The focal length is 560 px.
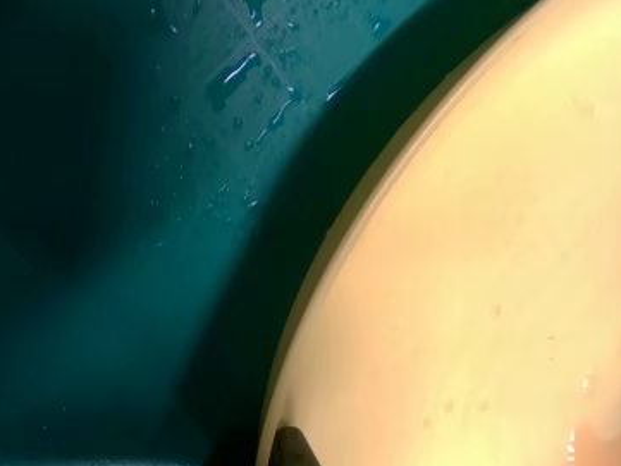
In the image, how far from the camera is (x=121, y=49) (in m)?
0.07

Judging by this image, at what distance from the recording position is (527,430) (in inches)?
4.60

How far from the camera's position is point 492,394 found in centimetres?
11.1

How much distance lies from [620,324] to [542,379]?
20 mm

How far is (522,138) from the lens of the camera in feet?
0.31

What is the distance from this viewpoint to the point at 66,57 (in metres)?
0.07

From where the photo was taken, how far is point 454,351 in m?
0.10

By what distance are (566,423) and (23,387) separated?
107 millimetres

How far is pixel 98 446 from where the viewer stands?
0.09m

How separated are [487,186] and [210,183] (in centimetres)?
4.6

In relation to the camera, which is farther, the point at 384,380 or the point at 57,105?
the point at 384,380

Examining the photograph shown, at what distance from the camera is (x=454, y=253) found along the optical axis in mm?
97

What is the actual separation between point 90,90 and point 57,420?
51mm

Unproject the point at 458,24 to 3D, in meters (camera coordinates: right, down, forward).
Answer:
(0.021, -0.031, 0.085)

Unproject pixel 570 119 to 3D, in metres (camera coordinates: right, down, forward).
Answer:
(0.042, -0.019, 0.097)

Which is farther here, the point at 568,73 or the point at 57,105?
the point at 568,73

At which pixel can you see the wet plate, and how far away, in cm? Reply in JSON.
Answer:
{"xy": [516, 289], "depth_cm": 10.5}
